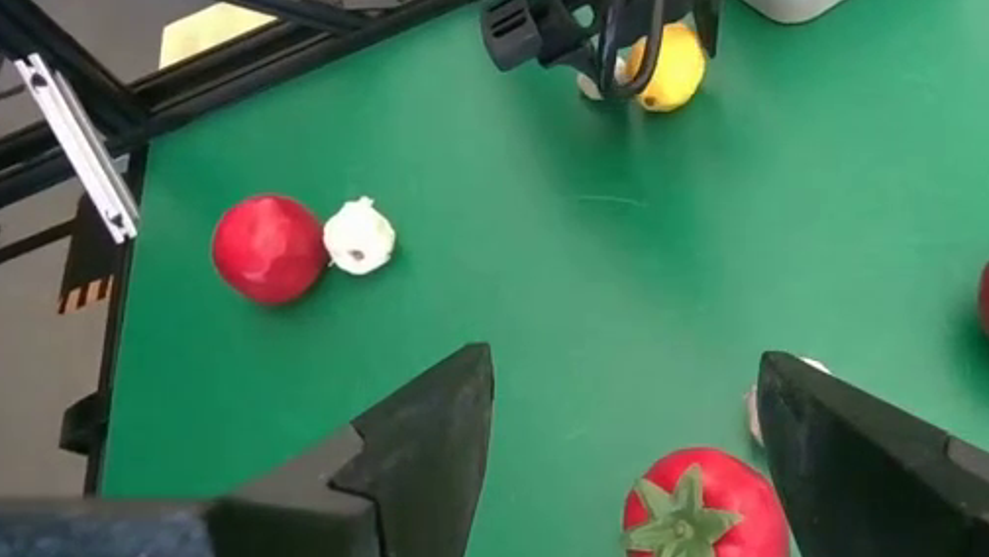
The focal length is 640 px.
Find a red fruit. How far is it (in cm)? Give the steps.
Pixel: (269, 257)
Endpoints: (230, 208), (309, 287)
Apparent size = √((309 − 230)² + (287 − 208)²) = 112 px
Real size ≈ 6.8 cm
Depth = focal length × real size / apparent size = 640 × 6.8 / 112 = 38.9 cm
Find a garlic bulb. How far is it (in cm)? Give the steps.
Pixel: (358, 228)
Endpoints: (337, 213), (380, 266)
Apparent size = √((380 − 337)² + (266 − 213)²) = 68 px
Real size ≈ 4.3 cm
Depth = focal length × real size / apparent size = 640 × 4.3 / 68 = 40.5 cm
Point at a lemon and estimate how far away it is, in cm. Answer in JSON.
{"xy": [672, 89], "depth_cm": 41.4}
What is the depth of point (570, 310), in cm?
37.3
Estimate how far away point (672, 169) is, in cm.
41.0
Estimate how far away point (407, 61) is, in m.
0.54
